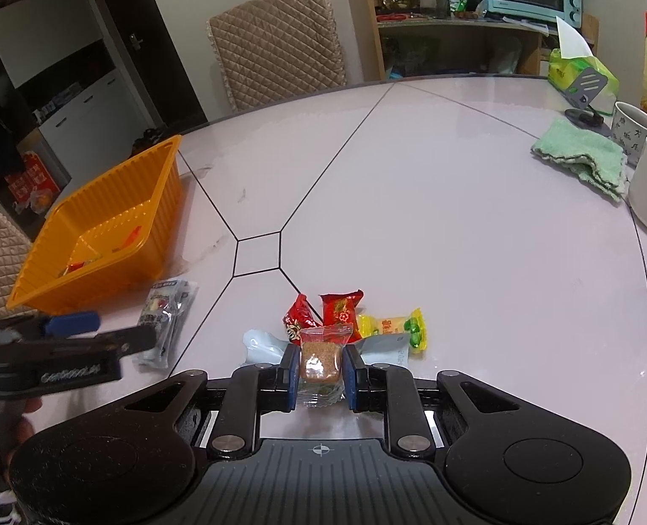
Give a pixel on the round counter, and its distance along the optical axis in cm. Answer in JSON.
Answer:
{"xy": [448, 237], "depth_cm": 25.9}

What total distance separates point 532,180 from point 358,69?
1.16 meters

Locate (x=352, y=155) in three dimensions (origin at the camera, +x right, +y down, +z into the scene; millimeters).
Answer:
(35, -130, 365)

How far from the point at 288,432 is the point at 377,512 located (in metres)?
0.17

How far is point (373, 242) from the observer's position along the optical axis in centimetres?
27.4

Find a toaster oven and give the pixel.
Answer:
[533,0]

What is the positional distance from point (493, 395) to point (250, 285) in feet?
0.75

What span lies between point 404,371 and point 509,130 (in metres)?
0.40

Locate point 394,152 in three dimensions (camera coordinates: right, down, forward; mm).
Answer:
(83, -130, 353)

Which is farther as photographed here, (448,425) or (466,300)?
(466,300)

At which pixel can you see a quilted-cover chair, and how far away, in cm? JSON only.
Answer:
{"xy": [278, 47], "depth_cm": 90.8}

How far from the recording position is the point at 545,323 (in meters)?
0.19

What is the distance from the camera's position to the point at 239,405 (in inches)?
2.78

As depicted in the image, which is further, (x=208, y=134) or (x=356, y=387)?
(x=208, y=134)

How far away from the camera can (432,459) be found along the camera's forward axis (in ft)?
0.17

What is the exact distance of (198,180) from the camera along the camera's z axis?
16.19 inches

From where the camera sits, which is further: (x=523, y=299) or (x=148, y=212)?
(x=148, y=212)

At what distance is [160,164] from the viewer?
38.0 cm

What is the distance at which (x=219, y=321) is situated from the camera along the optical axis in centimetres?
25.5

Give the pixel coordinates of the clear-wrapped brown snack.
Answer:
[319,359]

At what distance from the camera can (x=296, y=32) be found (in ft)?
2.86
